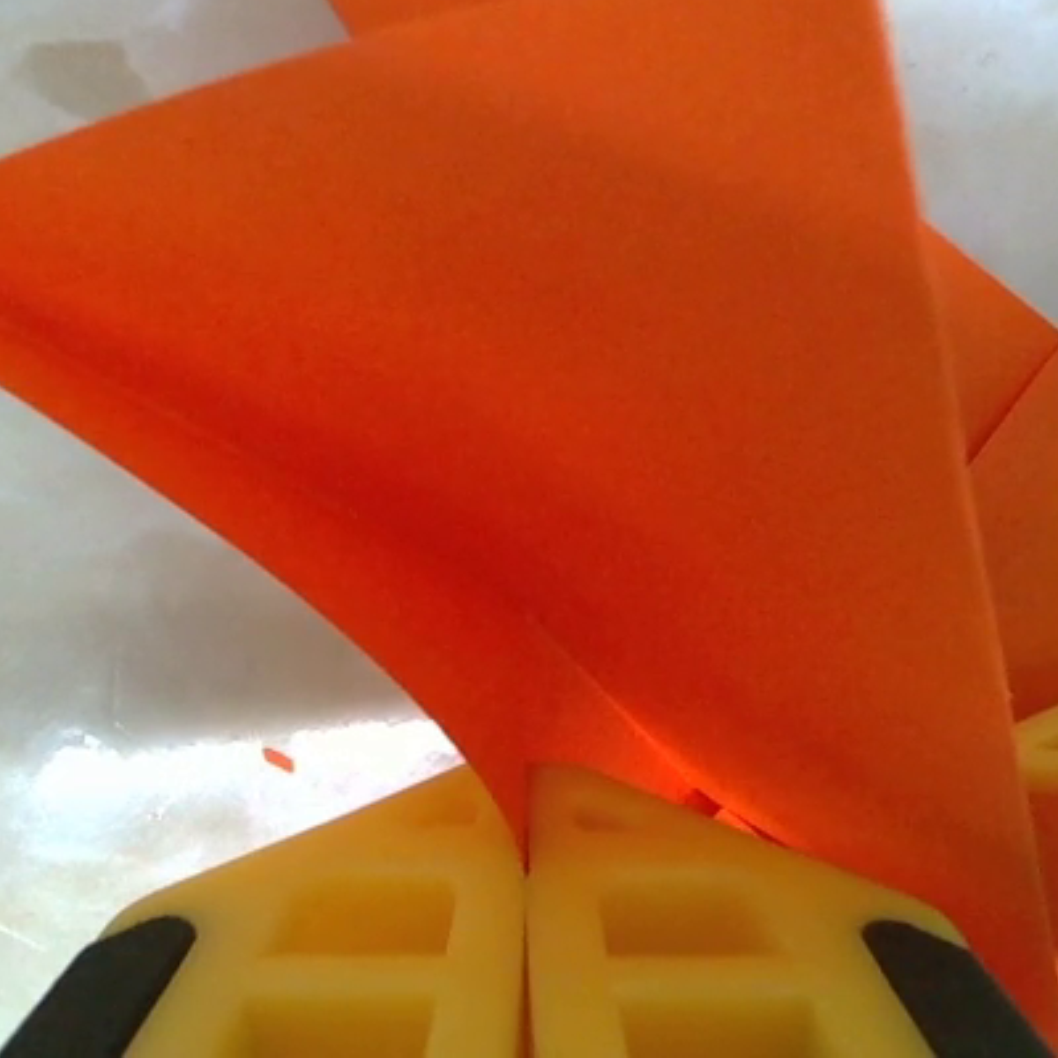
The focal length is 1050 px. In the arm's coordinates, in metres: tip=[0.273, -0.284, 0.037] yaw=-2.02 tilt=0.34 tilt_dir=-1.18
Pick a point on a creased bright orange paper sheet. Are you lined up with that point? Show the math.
Creased bright orange paper sheet: pixel (530, 310)
Where the gripper would land: (480, 691)
Gap right in the image ≈ -0.002 m
Gap up in the image ≈ 0.046 m
Image right, in the arm's axes = (cos(yaw), sin(yaw)) = (cos(-2.02), sin(-2.02)) = (-0.434, -0.901)
Image up, in the arm's axes = (-sin(yaw), cos(yaw)) = (0.901, -0.434)
Move = gap right × image right + gap up × image up = -0.002 × (-0.434, -0.901) + 0.046 × (0.901, -0.434) = (0.042, -0.018) m
Target = tip + move = (0.273, -0.284) + (0.042, -0.018) = (0.315, -0.302) m
Length of the move = √(0.042² + (-0.018)²) = 0.046 m
Lined up (within 0.02 m)? 0.046 ≥ 0.02, so no
